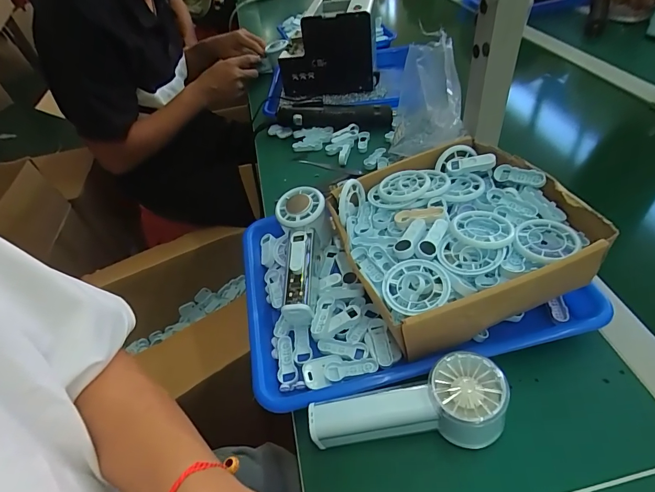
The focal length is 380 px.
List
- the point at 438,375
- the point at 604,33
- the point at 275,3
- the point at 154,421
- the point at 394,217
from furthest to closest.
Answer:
the point at 275,3, the point at 604,33, the point at 394,217, the point at 438,375, the point at 154,421

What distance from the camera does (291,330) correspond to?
0.389m

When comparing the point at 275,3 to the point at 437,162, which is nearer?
the point at 437,162

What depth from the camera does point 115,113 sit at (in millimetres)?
711

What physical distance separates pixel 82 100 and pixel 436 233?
73.0 centimetres

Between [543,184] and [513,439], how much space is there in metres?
0.236

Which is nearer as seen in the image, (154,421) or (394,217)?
(154,421)

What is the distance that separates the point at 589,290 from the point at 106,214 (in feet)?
4.301

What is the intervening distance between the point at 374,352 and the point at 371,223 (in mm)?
133

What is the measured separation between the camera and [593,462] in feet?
0.930

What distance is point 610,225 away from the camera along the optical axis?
0.315m

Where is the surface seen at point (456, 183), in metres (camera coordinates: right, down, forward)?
(0.145, -0.070, 0.420)

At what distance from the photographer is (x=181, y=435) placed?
0.244 metres

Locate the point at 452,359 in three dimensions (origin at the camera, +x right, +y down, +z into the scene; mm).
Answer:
(98, 89, 295)

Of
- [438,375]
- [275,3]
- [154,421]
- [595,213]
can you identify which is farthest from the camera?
[275,3]

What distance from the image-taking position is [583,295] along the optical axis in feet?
1.134

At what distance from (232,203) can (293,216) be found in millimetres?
552

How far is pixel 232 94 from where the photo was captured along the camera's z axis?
821 millimetres

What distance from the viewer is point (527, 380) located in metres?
0.332

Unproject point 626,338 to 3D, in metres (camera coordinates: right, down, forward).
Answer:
(0.263, 0.081, 0.331)

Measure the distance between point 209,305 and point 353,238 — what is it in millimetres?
637

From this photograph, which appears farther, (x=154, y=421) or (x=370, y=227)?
(x=370, y=227)

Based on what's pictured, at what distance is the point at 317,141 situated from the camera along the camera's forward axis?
0.648 m
